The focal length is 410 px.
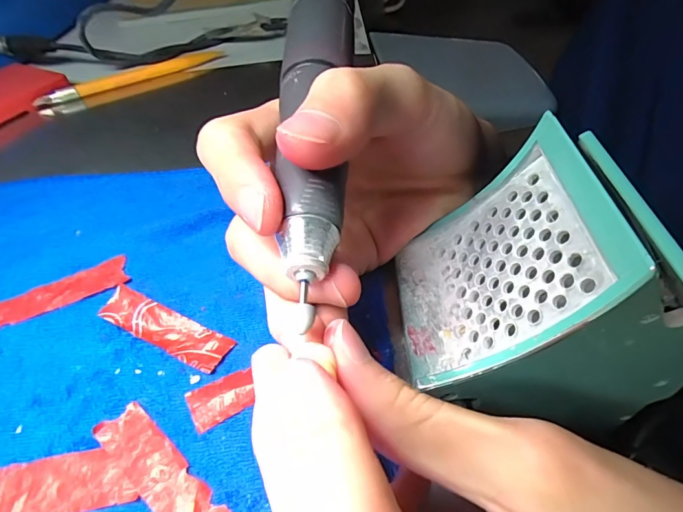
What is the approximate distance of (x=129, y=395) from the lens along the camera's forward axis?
0.17m

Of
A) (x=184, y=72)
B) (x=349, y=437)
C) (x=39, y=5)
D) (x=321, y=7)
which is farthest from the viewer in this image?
(x=39, y=5)

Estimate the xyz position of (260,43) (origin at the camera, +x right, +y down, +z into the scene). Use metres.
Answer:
(-0.071, -0.191, 0.379)

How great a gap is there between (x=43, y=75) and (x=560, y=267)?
0.39 meters

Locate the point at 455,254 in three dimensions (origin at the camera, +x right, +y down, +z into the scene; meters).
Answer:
(0.050, -0.001, 0.177)

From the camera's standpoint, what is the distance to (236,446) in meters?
0.15

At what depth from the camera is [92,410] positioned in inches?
6.39

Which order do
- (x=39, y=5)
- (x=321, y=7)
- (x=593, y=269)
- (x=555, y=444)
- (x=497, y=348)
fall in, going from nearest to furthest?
(x=555, y=444)
(x=593, y=269)
(x=497, y=348)
(x=321, y=7)
(x=39, y=5)

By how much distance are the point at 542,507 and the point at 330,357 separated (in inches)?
2.29

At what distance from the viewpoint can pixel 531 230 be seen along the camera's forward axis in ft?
0.48

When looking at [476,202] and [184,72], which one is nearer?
[476,202]

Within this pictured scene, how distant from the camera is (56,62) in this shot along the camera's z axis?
38.1 cm

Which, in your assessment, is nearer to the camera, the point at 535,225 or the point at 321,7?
the point at 535,225

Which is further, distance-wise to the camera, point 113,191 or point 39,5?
point 39,5

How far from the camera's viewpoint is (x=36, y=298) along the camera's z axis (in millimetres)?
198

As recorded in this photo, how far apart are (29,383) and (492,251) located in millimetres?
189

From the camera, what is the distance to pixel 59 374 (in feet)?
0.57

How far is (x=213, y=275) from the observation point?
201 millimetres

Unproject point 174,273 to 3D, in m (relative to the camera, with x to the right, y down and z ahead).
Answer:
(-0.078, 0.008, 0.203)

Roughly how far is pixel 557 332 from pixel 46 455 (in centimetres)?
17.8

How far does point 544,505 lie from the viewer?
87 millimetres

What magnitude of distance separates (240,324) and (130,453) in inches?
2.29

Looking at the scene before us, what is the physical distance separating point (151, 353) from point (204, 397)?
3.3 cm
